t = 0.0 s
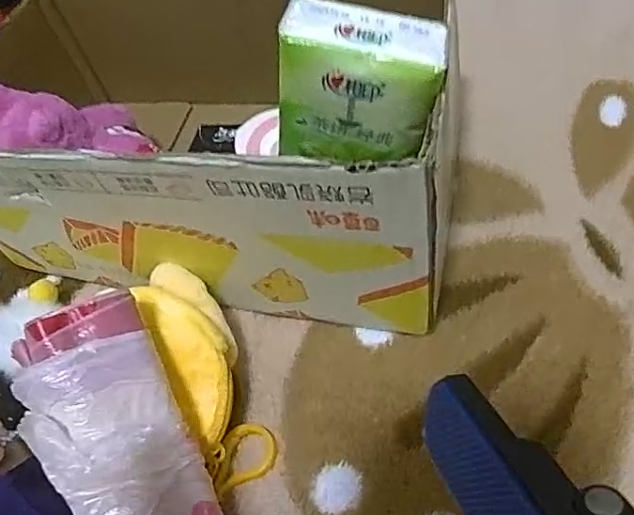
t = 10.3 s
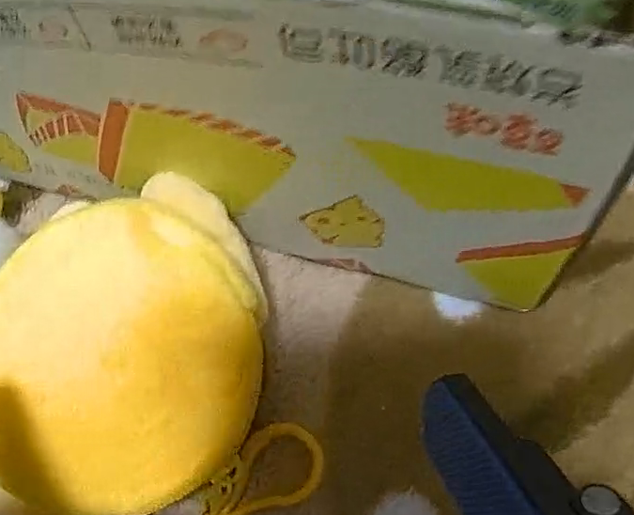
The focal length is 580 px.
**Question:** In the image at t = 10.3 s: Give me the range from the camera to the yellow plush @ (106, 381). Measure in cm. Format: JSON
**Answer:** {"result_cm": 12.8}

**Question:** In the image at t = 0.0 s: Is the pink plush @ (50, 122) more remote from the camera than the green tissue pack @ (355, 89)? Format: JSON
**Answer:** {"result": true}

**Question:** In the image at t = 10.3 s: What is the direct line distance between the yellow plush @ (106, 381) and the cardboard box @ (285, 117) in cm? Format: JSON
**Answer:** {"result_cm": 7.4}

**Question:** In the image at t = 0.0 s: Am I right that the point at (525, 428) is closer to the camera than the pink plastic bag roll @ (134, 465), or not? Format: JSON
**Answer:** {"result": false}

